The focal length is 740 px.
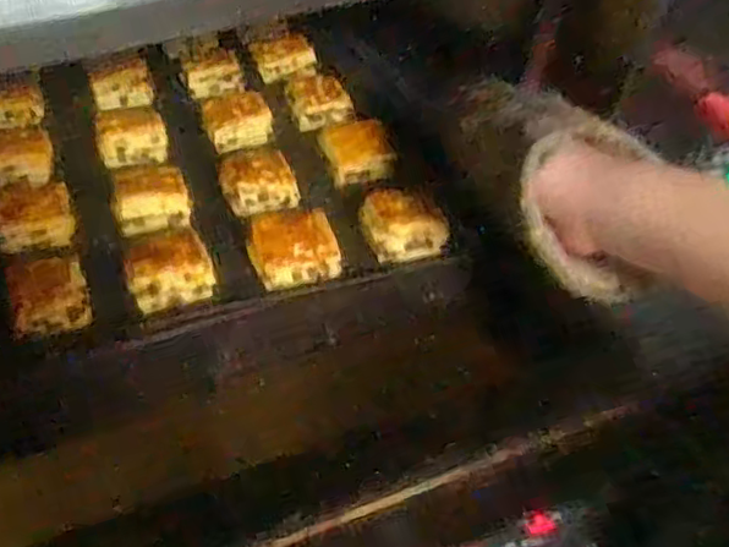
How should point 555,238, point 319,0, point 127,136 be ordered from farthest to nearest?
1. point 319,0
2. point 127,136
3. point 555,238

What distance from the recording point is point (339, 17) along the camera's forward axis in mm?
782

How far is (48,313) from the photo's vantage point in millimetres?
494

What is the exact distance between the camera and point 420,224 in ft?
1.947

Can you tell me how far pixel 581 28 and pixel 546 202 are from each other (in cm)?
27.2

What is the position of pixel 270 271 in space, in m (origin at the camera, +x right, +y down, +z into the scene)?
(-0.073, -0.002, 0.551)

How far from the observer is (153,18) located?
0.768 metres

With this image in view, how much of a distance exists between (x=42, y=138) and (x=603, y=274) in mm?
478

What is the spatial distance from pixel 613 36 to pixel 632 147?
0.809ft

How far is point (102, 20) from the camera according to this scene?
0.749 metres

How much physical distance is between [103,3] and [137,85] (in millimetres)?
109

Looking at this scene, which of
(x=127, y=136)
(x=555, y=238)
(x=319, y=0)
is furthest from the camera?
(x=319, y=0)

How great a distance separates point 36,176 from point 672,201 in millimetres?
494

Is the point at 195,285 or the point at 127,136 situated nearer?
the point at 195,285

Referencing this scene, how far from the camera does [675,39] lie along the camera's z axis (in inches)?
26.43

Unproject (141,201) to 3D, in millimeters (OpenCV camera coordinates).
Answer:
(-184, -60, 579)

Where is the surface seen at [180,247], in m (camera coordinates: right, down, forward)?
(-0.141, -0.020, 0.540)

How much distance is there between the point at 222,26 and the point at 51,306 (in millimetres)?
416

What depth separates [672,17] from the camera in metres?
0.667

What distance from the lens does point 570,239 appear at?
50.1cm

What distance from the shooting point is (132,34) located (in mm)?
767
